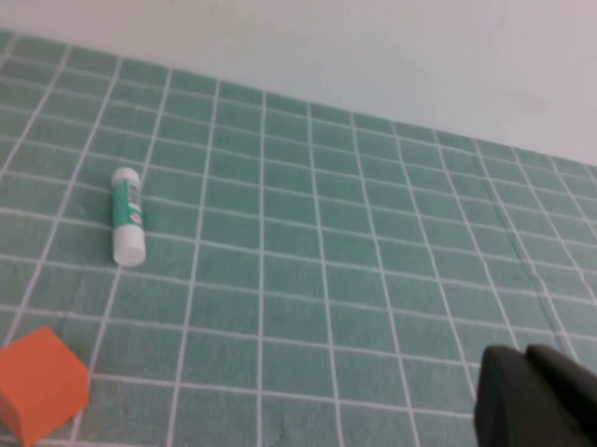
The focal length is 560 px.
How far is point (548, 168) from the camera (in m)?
0.666
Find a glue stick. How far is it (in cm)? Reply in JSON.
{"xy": [127, 237], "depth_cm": 38.0}
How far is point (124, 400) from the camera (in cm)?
31.7
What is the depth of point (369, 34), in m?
0.583
